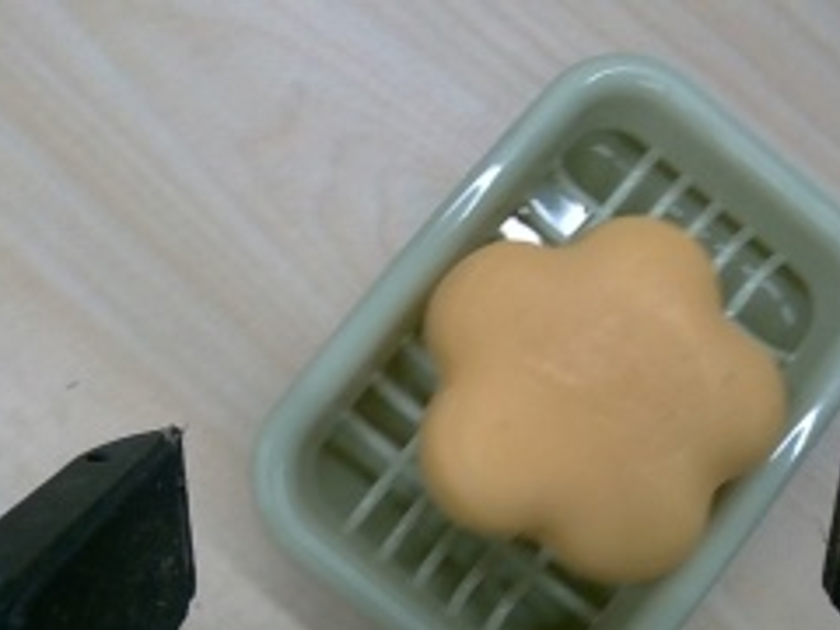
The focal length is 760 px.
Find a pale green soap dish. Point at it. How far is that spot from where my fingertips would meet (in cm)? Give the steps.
Where the fingertips would meet: pixel (503, 463), depth ≈ 11.2 cm
Pale green soap dish: pixel (313, 435), depth ≈ 14.2 cm
Forward = object depth − fingertip depth = 14.2 − 11.2 = 3.0 cm
Right of the fingertips ≈ -3.3 cm
Down from the fingertips ≈ -0.3 cm
Straight-line distance = √(forward² + right² + down²) = √(3.0² + (-3.3)² + (-0.3)²) = 4.5 cm
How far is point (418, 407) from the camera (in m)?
0.157
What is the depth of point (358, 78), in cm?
17.8
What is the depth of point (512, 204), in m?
0.157
